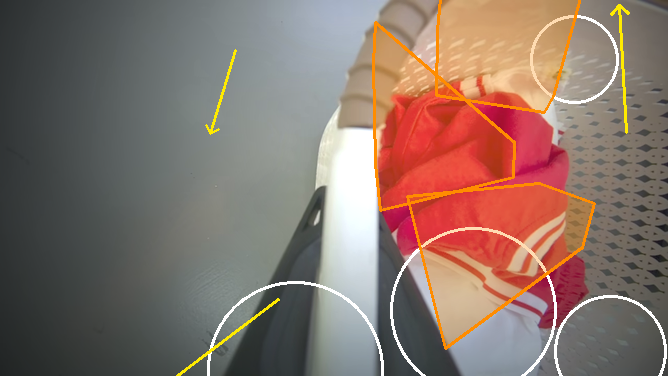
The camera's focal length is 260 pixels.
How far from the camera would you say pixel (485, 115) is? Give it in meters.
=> 0.144
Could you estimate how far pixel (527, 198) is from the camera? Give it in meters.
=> 0.125
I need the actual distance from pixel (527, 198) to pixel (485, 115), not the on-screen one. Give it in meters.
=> 0.051
